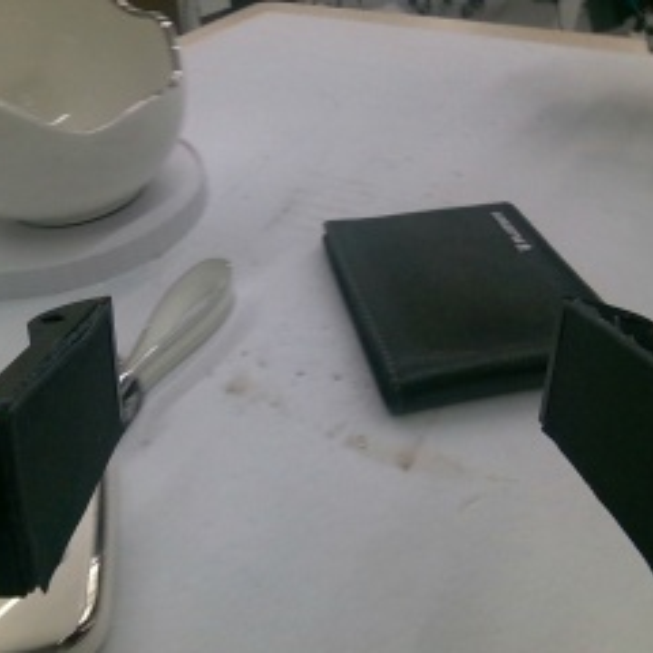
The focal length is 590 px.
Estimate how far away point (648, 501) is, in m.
0.080
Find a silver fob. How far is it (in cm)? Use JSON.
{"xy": [74, 605], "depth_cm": 15.2}
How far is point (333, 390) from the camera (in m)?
0.224
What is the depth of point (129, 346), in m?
0.246
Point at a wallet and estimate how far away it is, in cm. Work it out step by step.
Pixel: (458, 297)
Opposite edges: (352, 320), (576, 276)
Span in the image = √((576 - 352)² + (320 - 276)²) = 228 px
True span ≈ 9.7 cm
Depth = focal length × true span / span in the image = 590 × 9.7 / 228 = 25.1 cm
